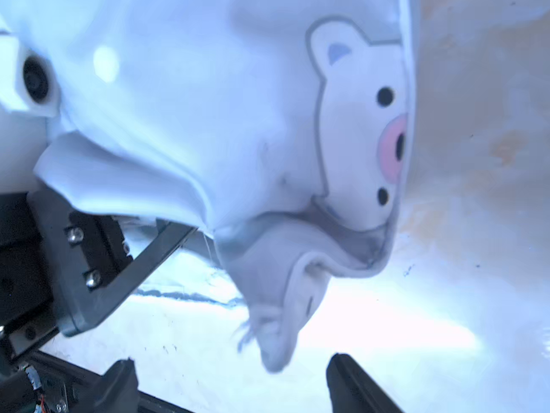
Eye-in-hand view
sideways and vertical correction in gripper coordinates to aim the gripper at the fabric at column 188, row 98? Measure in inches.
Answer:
0.7 in left, then 3.0 in up.
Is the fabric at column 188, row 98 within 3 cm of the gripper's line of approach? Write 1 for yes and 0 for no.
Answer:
0
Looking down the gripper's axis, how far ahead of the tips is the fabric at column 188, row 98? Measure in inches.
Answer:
Approx. 2.0 in.
